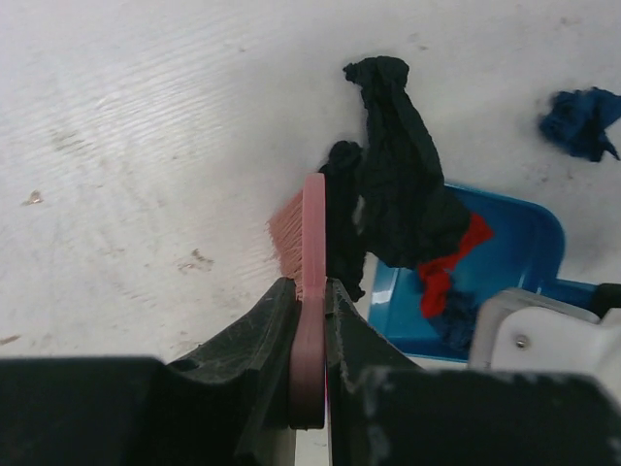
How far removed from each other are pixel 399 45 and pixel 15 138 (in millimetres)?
218

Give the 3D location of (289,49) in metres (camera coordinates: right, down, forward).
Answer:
(-0.011, -0.102, 0.235)

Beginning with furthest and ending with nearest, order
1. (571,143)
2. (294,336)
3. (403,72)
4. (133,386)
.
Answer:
1. (571,143)
2. (403,72)
3. (294,336)
4. (133,386)

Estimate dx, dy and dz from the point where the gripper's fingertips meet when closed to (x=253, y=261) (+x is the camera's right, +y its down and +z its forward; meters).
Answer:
(-0.036, 0.000, 0.120)

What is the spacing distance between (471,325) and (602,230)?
4.98 inches

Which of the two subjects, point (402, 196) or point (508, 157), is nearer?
point (402, 196)

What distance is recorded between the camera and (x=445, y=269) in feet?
0.917

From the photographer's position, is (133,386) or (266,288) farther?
(266,288)

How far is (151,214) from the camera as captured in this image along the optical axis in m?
0.251

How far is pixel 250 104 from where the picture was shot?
0.241 m

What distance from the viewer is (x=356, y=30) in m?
0.237

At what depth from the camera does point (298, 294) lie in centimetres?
12.4

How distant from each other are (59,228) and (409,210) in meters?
0.204

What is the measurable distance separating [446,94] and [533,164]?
80 millimetres

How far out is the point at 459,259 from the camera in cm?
28.1

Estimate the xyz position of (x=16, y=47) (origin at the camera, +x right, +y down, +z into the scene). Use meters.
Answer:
(-0.148, -0.094, 0.217)

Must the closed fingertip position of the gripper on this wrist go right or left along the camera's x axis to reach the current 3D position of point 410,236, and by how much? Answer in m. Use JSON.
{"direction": "right", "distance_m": 0.060}

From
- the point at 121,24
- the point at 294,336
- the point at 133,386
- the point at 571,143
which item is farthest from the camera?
the point at 571,143

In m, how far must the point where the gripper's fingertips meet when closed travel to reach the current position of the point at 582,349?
0.098

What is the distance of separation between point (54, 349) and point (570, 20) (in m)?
0.381

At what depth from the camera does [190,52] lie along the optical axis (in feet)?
0.750

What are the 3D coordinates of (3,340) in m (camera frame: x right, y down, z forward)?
(-0.189, 0.066, 0.261)

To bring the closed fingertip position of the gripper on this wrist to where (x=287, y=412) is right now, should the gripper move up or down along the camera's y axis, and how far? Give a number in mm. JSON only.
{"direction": "down", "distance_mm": 21}

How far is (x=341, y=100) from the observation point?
0.810ft

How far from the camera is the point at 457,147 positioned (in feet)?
0.871

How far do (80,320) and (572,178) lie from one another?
340 mm
